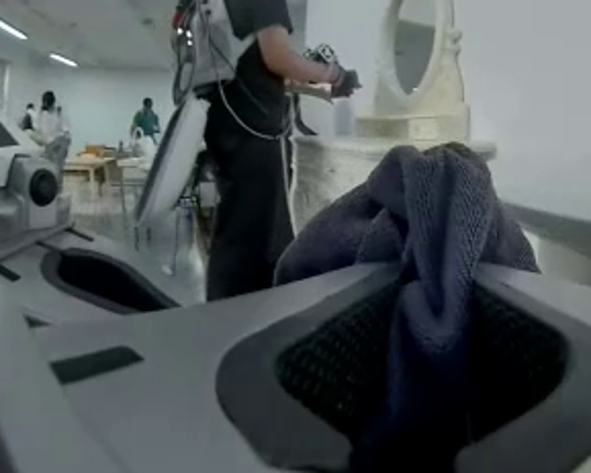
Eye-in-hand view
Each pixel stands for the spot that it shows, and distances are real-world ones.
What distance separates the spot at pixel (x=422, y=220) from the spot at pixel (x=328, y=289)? 1.4 inches.
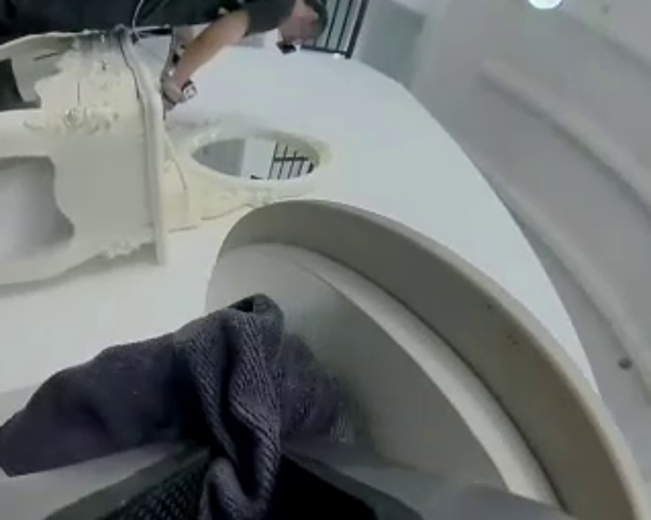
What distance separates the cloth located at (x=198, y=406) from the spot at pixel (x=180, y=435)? 0.6 inches.
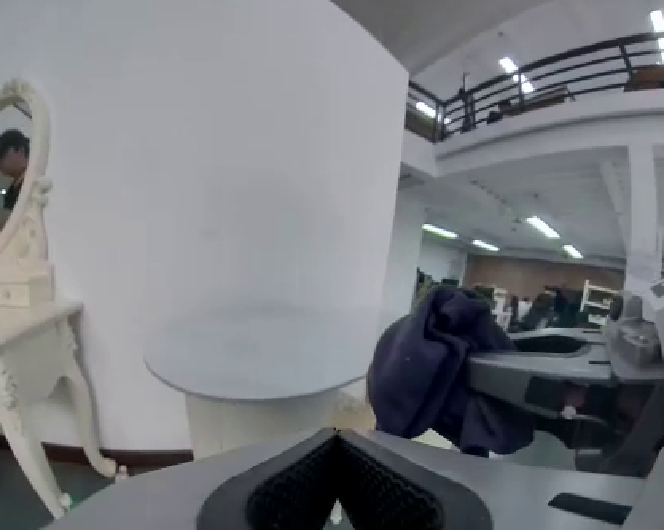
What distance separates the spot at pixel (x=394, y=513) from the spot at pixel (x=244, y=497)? 2.0 inches.
